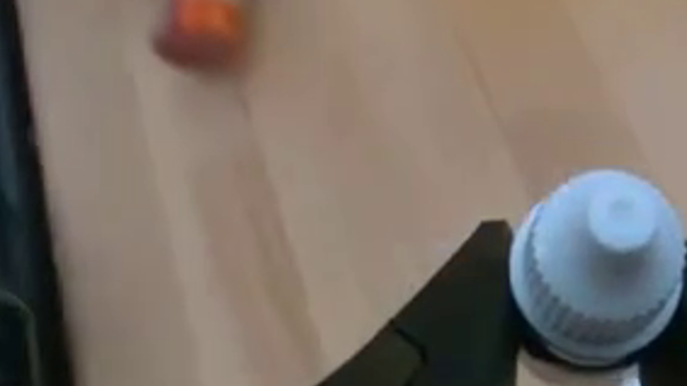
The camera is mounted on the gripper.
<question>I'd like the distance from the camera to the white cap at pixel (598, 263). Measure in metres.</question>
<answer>0.075 m.</answer>
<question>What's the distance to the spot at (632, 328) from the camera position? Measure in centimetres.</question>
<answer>7.9 cm.</answer>
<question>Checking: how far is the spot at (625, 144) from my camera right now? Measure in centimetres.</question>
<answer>28.9 cm.</answer>
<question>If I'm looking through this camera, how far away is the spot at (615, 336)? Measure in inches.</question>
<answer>3.1 in.</answer>
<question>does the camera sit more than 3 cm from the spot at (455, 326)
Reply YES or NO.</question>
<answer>YES.</answer>
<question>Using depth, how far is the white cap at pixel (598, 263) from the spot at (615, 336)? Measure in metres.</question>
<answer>0.010 m.</answer>
